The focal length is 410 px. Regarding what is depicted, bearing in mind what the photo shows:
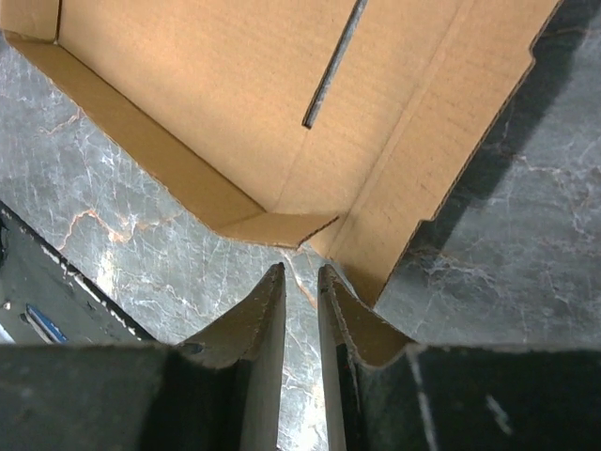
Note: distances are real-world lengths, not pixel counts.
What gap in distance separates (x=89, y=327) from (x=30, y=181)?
121mm

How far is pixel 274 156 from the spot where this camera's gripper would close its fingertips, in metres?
0.050

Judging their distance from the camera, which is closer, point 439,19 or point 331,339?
point 331,339

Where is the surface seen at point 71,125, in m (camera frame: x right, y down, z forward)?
(-0.146, -0.064, 0.261)

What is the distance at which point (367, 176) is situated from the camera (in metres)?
0.145

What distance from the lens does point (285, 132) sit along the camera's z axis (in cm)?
16.2

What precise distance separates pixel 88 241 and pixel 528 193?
0.846 feet

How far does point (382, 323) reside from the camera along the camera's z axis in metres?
0.090

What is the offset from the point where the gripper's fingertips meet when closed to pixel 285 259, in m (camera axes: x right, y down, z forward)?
(-0.006, -0.003, 0.025)

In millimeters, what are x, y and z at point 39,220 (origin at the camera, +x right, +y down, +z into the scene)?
(-197, -4, 308)

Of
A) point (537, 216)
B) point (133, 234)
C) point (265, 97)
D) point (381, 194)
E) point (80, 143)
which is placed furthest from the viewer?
point (80, 143)

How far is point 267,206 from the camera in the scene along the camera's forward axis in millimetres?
173

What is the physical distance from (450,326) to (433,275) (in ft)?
0.059

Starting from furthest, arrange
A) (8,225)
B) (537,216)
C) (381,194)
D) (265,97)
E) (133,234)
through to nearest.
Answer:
(8,225)
(133,234)
(265,97)
(381,194)
(537,216)

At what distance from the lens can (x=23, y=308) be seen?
34.3cm

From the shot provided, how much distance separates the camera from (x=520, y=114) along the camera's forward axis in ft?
0.379

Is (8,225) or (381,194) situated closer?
(381,194)

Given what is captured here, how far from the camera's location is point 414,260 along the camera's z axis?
141 millimetres

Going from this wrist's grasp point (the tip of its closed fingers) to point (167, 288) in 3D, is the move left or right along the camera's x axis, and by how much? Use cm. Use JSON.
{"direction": "left", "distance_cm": 7.4}

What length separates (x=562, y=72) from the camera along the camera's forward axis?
0.356 ft

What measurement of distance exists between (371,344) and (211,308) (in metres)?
0.143

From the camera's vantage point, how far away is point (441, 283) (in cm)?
13.6

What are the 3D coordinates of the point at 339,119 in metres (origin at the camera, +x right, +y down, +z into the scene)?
(0.014, -0.039, 0.148)

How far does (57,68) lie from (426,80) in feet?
0.664

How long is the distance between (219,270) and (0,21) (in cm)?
19.4

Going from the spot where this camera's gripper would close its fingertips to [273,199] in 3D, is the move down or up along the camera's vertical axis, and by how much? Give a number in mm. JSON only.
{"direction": "up", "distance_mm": 28}
